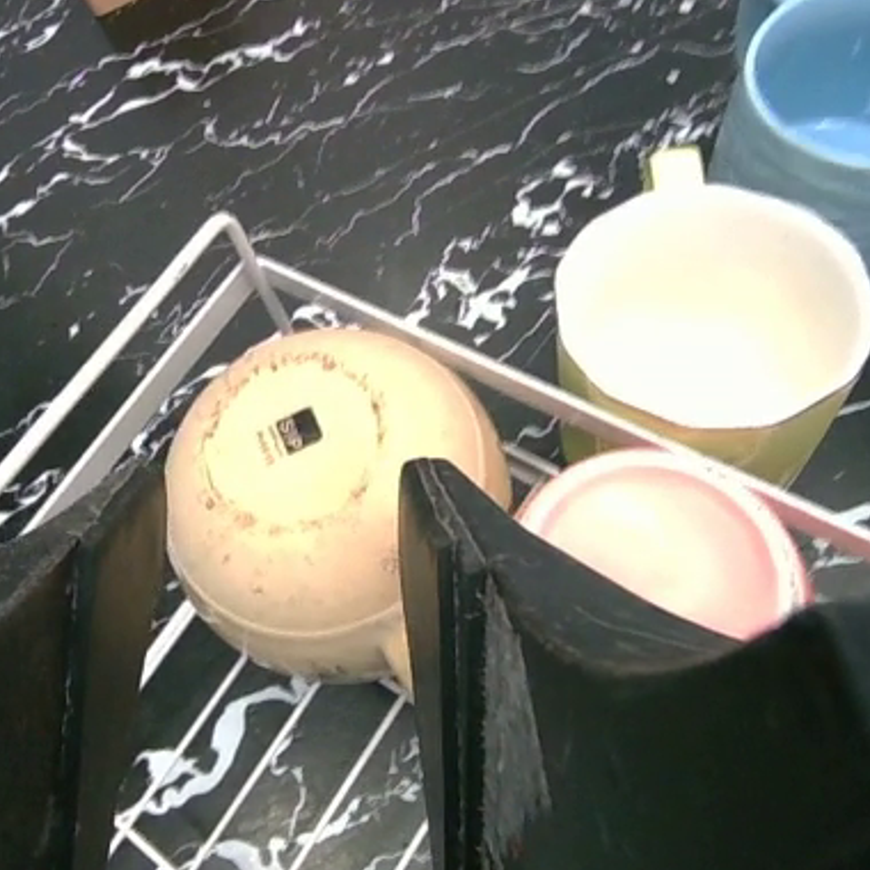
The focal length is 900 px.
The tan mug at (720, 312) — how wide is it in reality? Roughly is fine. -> 8 centimetres
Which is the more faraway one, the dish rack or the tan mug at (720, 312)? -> the dish rack
